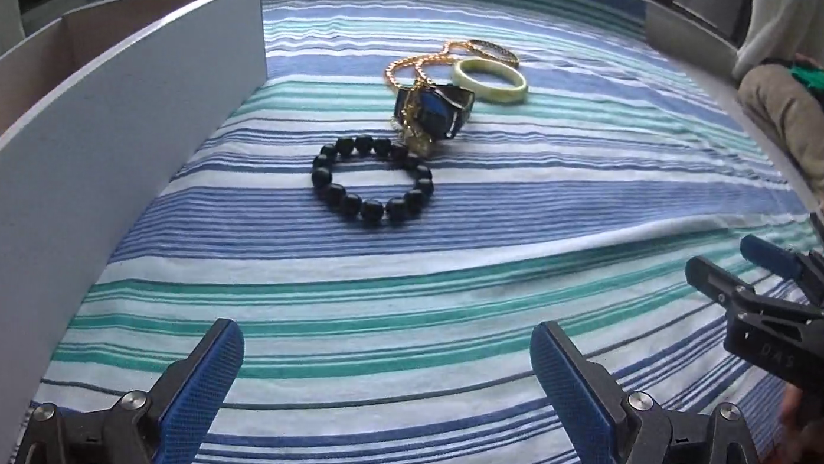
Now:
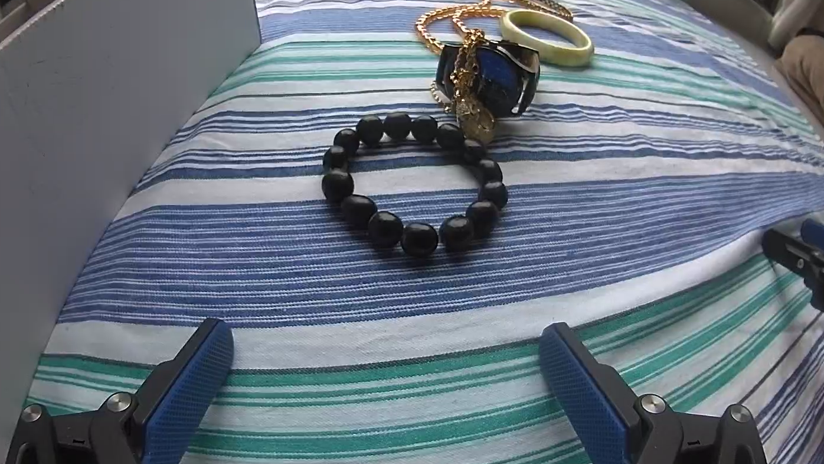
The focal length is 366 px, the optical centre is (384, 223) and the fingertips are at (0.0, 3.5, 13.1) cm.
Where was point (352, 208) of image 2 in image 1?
[330, 191]
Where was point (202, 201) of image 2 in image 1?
[229, 185]
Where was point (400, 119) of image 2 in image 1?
[365, 139]
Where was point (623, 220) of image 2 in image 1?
[523, 208]
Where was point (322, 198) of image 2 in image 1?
[312, 187]
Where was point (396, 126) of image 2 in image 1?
[363, 144]
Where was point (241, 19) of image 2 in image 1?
[252, 62]
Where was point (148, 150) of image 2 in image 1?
[186, 150]
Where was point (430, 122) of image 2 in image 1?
[386, 141]
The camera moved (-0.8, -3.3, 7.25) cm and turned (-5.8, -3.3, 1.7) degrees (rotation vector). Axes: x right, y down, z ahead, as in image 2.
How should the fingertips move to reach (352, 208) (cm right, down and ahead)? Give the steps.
Match in image 1: (330, 191)
Lens distortion: small
With the camera's turn undone = (330, 191) rotated by (5.8, 3.3, -1.7) degrees = (349, 155)
Parallax in y = 155 − 208 = -53 px
Pixels from centre = 155 − 223 = -68 px
Depth = (focal length × move down − pixels from centre × move ahead) ÷ parallax = (366 × (-3.3) − (-68) × 7.25) ÷ (-53) = (-1207.8 − (-493)) ÷ (-53) = -714.8 ÷ (-53) = 13.5 cm
Right of the camera = (x − centre x) × depth ÷ focal length = (352 − 384) × 13.5 ÷ 366 = -1.2 cm
Down from the camera = (y − centre y) × depth ÷ focal length = (208 − 223) × 13.5 ÷ 366 = -0.6 cm
From the fingertips = (right, down, depth) − fingertips = (-1.2, -0.6, 13.5) − (0.0, 3.5, 13.1) = (-1.2, -4.1, 0.4) cm
Would closing now pinch that exact spot? no
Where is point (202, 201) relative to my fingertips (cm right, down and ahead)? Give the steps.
Match in image 1: (229, 185)
Lens distortion: noticeable, but triangulation still works here
With the camera's turn undone = (229, 185) rotated by (5.8, 3.3, -1.7) degrees = (250, 153)
Parallax in x = 250 − 202 = 48 px
Pixels from centre = 250 − 384 = -134 px
Depth = (focal length × move right − pixels from centre × move ahead) ÷ parallax = (366 × (-0.8) − (-134) × 7.25) ÷ 48 = (-292.8 − (-971.5)) ÷ 48 = 678.7 ÷ 48 = 14.1 cm
Right of the camera ≈ -7.7 cm
Down from the camera ≈ -0.9 cm
From the fingertips = (right, down, depth) − fingertips = (-7.7, -0.9, 14.1) − (0.0, 3.5, 13.1) = (-7.7, -4.4, 1.0) cm
Would closing now pinch that exact spot? no
